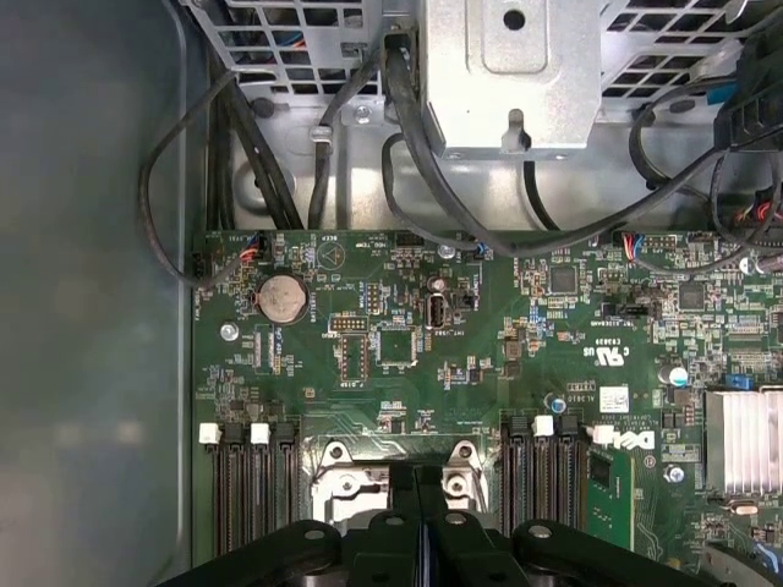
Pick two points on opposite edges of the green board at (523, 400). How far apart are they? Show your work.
Real size ~ 22.4 cm
Endpoints: (194, 395), (702, 404)
Size in pixels = sqrt((702 - 194)**2 + (404 - 395)**2) = 508 px
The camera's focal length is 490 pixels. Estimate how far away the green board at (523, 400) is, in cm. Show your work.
Depth = focal length * real size / size in pixels = 490 * 22.4 / 508 = 21.6 cm
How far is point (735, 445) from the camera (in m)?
0.202
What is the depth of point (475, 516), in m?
0.114
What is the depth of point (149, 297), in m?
0.178
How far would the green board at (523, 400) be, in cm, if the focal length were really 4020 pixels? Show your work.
Depth = focal length * real size / size in pixels = 4020 * 22.4 / 508 = 177.3 cm
